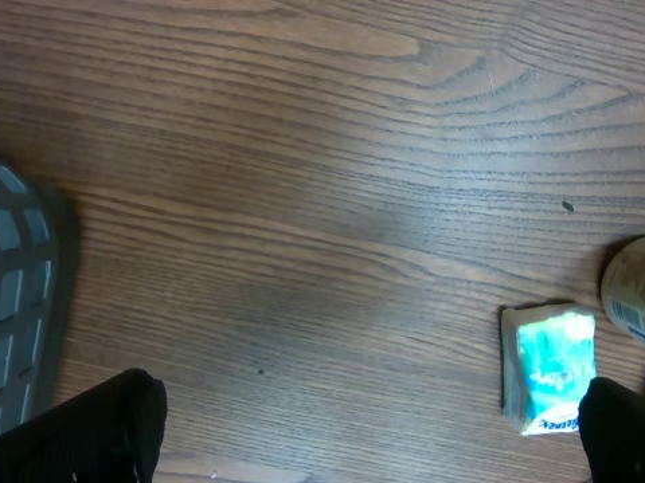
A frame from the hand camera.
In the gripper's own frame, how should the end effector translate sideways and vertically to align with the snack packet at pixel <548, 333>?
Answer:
Shift 10.4 centimeters to the right and 8.5 centimeters down.
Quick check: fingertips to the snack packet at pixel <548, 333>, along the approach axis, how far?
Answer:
Roughly 13.2 centimeters ahead of the tips.
